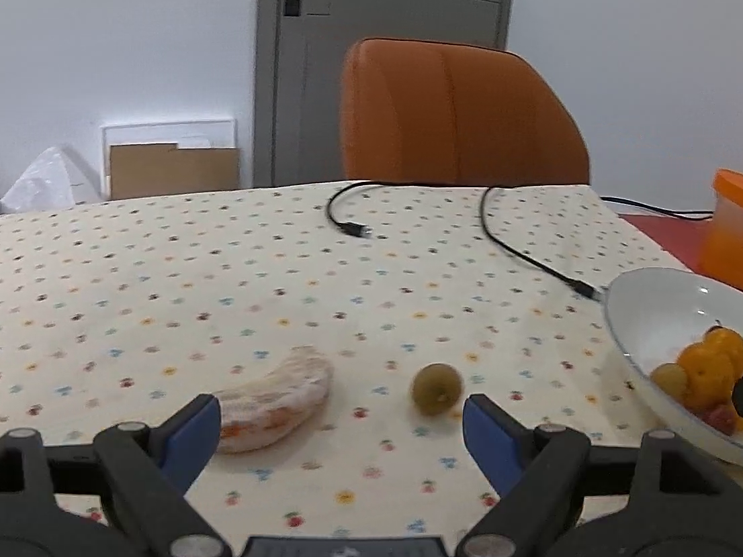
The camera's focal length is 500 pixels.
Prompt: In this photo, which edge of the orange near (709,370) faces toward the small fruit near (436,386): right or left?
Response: Left

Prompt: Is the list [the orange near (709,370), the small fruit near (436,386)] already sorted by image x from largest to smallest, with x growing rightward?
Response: Yes

